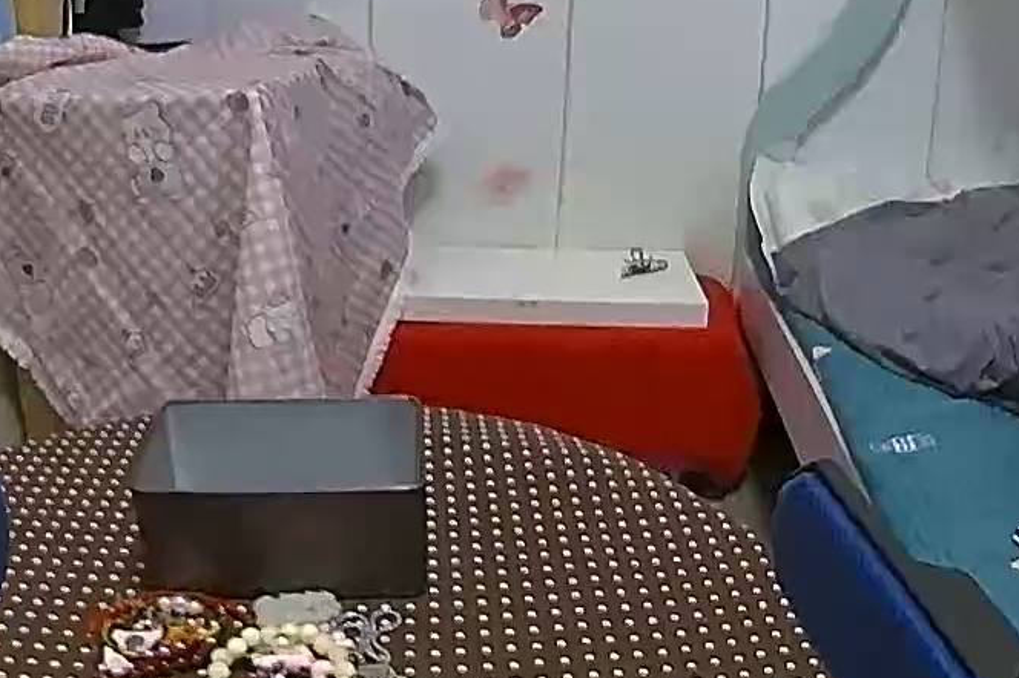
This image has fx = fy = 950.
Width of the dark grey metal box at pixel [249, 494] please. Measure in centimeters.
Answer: 13.7
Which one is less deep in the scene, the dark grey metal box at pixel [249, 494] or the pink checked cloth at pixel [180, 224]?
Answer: dark grey metal box
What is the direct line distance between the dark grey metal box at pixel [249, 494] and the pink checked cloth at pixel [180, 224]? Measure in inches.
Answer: 33.1
